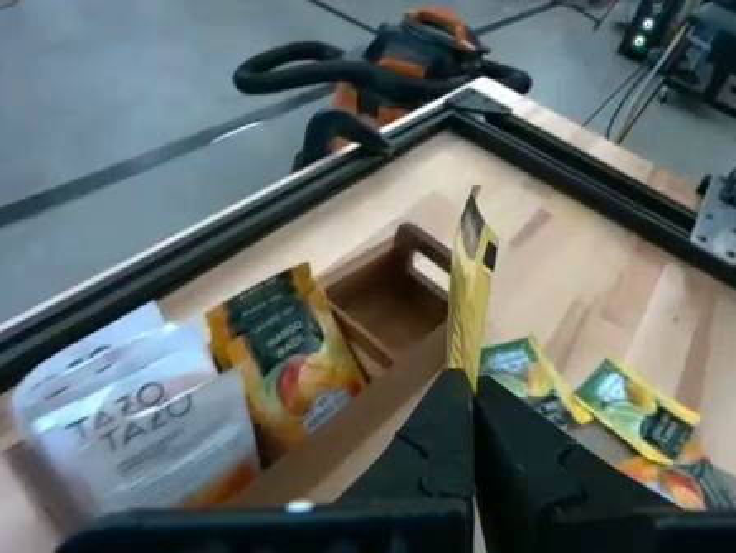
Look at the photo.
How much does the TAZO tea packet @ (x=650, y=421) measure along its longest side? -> approximately 0.076m
